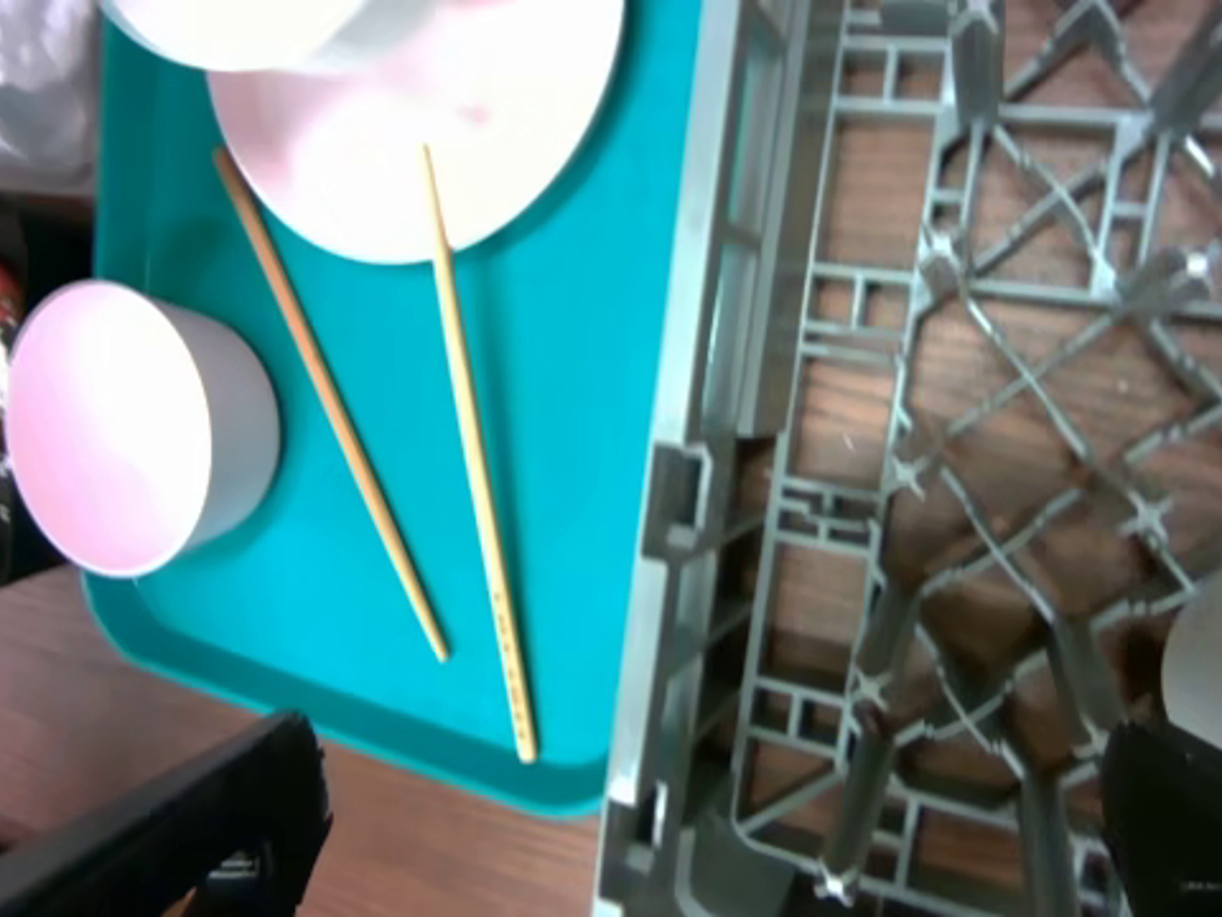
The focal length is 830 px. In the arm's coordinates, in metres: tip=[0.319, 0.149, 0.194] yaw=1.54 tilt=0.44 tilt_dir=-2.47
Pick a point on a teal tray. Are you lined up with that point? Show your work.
Teal tray: at (271, 620)
Going straight down, the gripper lands at: (880, 511)
Gap right in the image ≈ -0.274 m
Gap up in the image ≈ -0.067 m
Image right, in the arm's axes = (cos(yaw), sin(yaw)) = (cos(1.54), sin(1.54)) = (0.031, 1.000)
Image up, in the arm's axes = (-sin(yaw), cos(yaw)) = (-1.000, 0.031)
Move = gap right * image right + gap up * image up = -0.274 * (0.031, 1.000) + (-0.067) * (-1.000, 0.031) = (0.059, -0.276) m
Goal = tip + move = (0.319, 0.149) + (0.059, -0.276) = (0.378, -0.127) m
Length of the move = sqrt(0.059^2 + (-0.276)^2) = 0.282 m
Lined up (within 0.02 m)? 0.282 >= 0.02, so no
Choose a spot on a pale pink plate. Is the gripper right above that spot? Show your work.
Pale pink plate: at (484, 87)
Going straight down, the gripper lands at: (880, 511)
Gap right in the image ≈ -0.152 m
Gap up in the image ≈ 0.152 m
Image right, in the arm's axes = (cos(yaw), sin(yaw)) = (cos(1.54), sin(1.54)) = (0.031, 1.000)
Image up, in the arm's axes = (-sin(yaw), cos(yaw)) = (-1.000, 0.031)
Move = gap right * image right + gap up * image up = -0.152 * (0.031, 1.000) + 0.152 * (-1.000, 0.031) = (-0.157, -0.147) m
Goal = tip + move = (0.319, 0.149) + (-0.157, -0.147) = (0.162, 0.002) m
Length of the move = sqrt((-0.157)^2 + (-0.147)^2) = 0.215 m
Lined up (within 0.02 m)? 0.215 >= 0.02, so no
